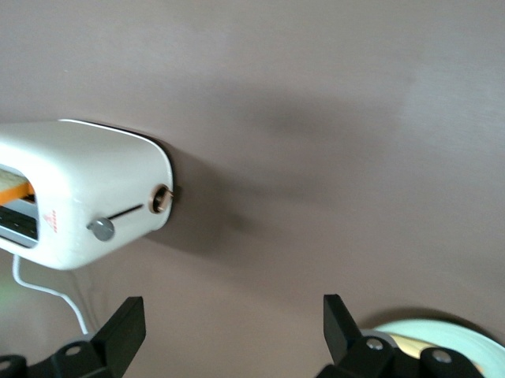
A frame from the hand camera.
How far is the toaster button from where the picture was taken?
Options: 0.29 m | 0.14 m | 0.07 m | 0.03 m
0.29 m

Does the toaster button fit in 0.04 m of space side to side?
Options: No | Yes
Yes

